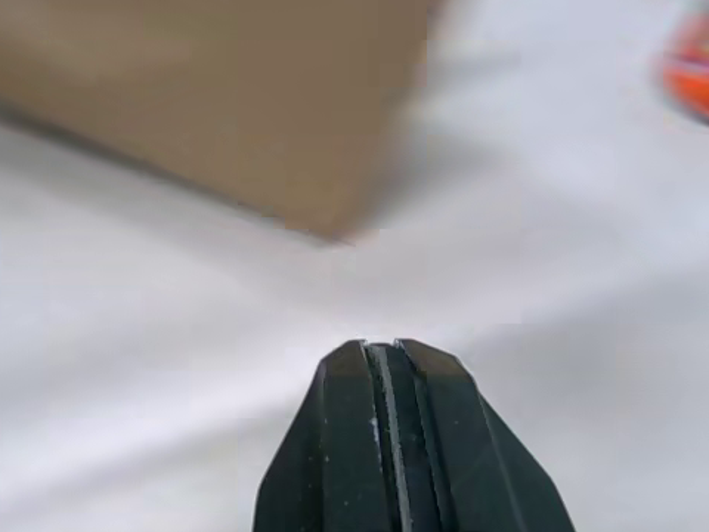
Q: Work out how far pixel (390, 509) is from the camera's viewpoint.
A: Approx. 2.3 in.
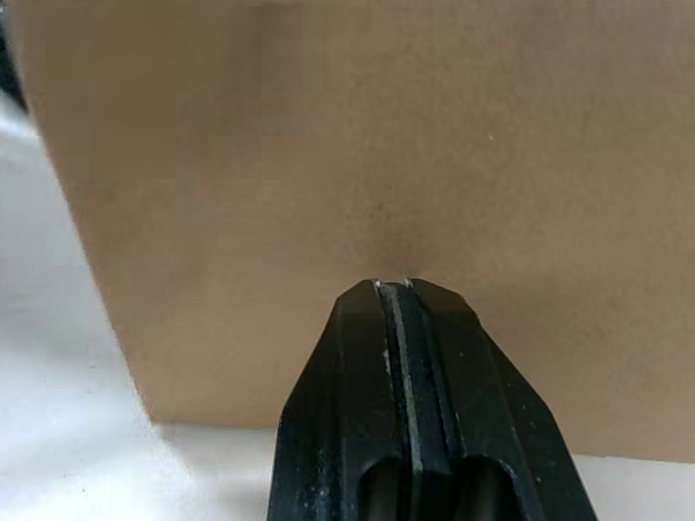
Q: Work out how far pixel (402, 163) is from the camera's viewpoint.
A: Approx. 3.2 in.
